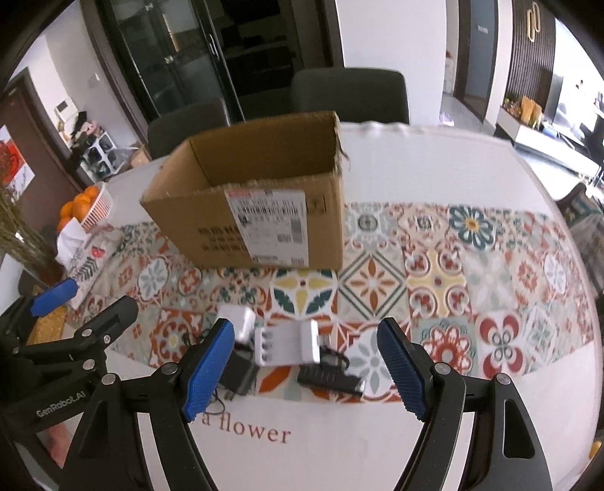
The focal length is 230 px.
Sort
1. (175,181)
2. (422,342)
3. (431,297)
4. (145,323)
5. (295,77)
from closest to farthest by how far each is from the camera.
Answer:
1. (422,342)
2. (431,297)
3. (175,181)
4. (145,323)
5. (295,77)

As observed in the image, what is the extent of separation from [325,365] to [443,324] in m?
0.16

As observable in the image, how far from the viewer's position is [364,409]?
0.21 metres

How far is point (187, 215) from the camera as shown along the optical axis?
0.23 metres

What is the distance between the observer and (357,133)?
487mm

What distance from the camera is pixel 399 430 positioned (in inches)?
7.60

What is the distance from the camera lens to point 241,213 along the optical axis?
22.3 centimetres

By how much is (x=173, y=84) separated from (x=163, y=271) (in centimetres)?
160.6

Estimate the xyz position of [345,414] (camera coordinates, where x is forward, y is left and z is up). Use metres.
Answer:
(0.215, -0.044, -0.171)

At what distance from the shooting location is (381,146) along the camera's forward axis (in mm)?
446

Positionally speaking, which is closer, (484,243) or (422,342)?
(422,342)

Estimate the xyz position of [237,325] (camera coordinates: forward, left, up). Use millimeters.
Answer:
(260, 80, -77)

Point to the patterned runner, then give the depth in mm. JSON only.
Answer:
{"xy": [434, 272], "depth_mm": 284}

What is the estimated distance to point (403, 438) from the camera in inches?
7.31

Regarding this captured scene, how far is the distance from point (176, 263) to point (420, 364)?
39.6 cm

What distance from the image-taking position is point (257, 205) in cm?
21.0

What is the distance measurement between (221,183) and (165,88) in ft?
5.17
